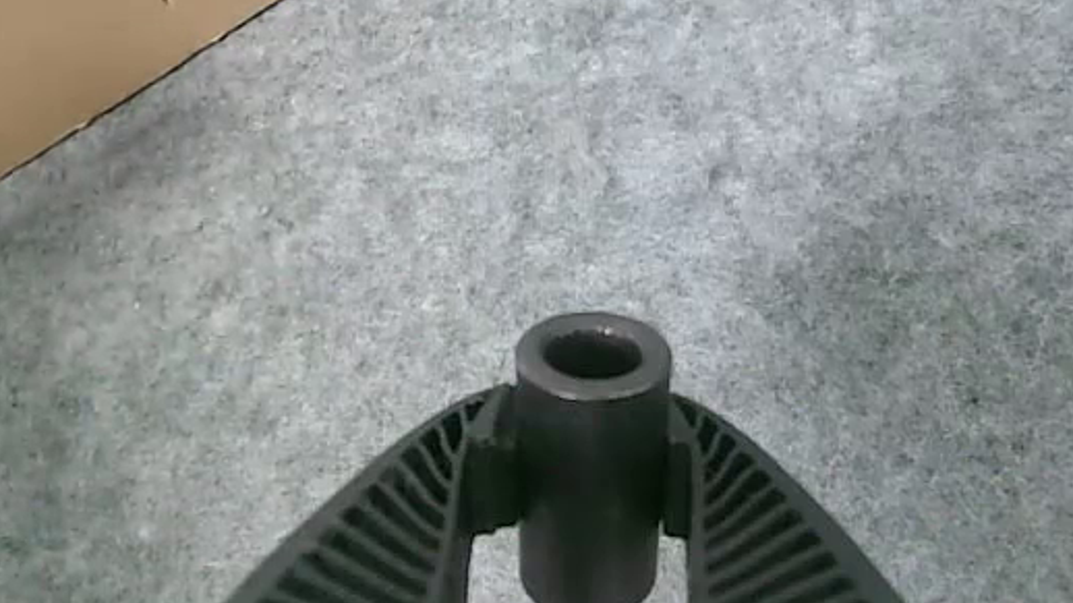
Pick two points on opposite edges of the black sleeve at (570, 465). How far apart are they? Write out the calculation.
Real size ≈ 2.0 cm
Endpoints: (514, 463), (665, 471)
Size in the image = √((665 - 514)² + (471 - 463)²) = 151 px
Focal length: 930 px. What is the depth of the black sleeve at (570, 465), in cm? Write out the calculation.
Distance = focal length × real size / size in the image = 930 × 2.0 / 151 = 12.3 cm
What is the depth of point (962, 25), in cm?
23.3
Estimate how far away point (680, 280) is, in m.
0.232
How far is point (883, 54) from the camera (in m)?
0.236
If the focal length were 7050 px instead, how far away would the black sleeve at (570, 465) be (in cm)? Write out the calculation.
Distance = focal length × real size / size in the image = 7050 × 2.0 / 151 = 93.4 cm
